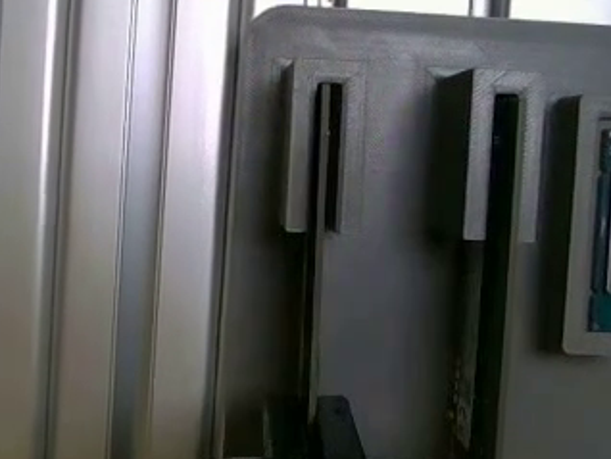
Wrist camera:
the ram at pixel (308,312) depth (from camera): 17 cm
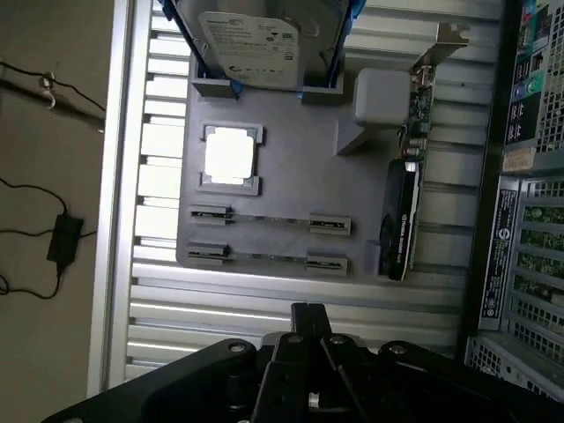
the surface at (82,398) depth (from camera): 125 cm
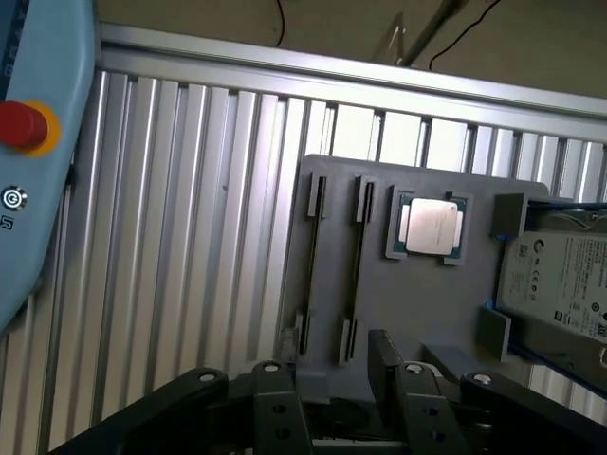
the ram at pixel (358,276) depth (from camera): 30 cm
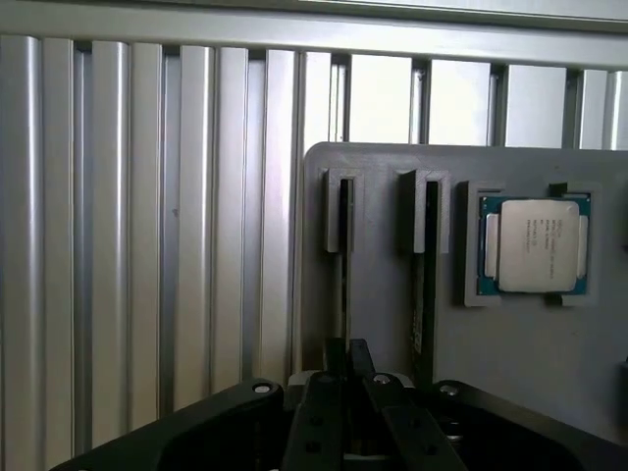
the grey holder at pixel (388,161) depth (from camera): 18 cm
